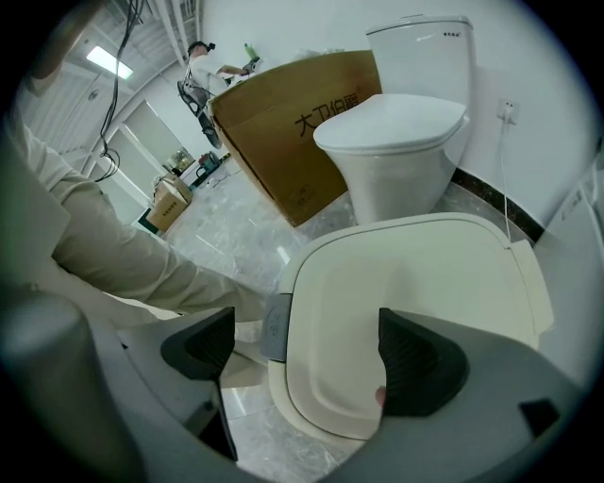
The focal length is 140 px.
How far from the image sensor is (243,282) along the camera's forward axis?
2.121 ft

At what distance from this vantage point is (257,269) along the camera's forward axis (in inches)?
26.03

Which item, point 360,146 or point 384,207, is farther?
point 384,207

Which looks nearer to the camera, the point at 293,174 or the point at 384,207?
the point at 384,207

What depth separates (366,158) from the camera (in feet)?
0.765

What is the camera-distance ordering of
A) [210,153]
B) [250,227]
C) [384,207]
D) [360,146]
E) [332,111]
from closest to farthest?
[360,146]
[384,207]
[332,111]
[250,227]
[210,153]

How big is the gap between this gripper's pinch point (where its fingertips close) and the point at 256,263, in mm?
622

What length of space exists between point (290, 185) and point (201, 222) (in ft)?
3.730

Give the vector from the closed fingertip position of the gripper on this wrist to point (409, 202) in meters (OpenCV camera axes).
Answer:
(0.281, -0.154, 0.206)

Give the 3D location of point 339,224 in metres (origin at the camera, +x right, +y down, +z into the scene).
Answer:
(0.166, -0.074, 0.640)

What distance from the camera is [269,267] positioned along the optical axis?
643 millimetres

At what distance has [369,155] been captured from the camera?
22.3cm

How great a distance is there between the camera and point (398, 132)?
0.652 ft

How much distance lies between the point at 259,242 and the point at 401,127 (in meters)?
0.737

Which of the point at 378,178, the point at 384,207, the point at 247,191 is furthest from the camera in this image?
the point at 247,191

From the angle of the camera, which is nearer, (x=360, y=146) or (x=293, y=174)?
(x=360, y=146)

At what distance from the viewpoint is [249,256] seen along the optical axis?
0.726m

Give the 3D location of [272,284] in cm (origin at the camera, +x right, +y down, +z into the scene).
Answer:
(-13.2, 18.6, 59.0)

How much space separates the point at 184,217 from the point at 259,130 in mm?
1837

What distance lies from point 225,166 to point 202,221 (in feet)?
4.872

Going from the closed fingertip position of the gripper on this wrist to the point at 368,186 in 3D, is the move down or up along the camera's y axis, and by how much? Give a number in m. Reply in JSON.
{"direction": "up", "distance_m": 0.184}

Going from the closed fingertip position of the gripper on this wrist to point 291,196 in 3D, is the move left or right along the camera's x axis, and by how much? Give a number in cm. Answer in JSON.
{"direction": "left", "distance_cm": 4.4}

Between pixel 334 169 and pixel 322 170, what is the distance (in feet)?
0.233

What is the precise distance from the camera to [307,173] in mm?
558

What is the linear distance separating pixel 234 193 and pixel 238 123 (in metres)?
1.027

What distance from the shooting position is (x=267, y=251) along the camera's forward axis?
698 millimetres

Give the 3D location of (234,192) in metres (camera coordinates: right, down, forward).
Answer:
(-0.660, -0.465, 1.256)
